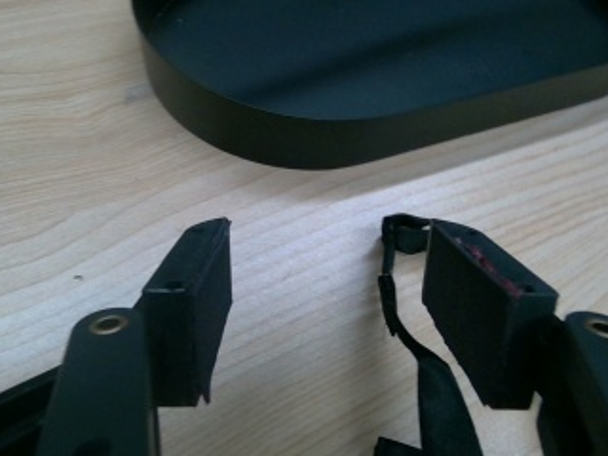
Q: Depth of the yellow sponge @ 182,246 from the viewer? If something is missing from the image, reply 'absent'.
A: absent
Q: Depth of the spot at 94,25 from the viewer?
A: around 20.3 centimeters
Q: need distance the spot at 56,363 to the spot at 101,181
A: around 6.9 centimeters
Q: Checking: how far is the thin strap @ 390,308 from my camera right now? If something is missing from the image, reply 'absent'.
A: around 14.5 centimeters
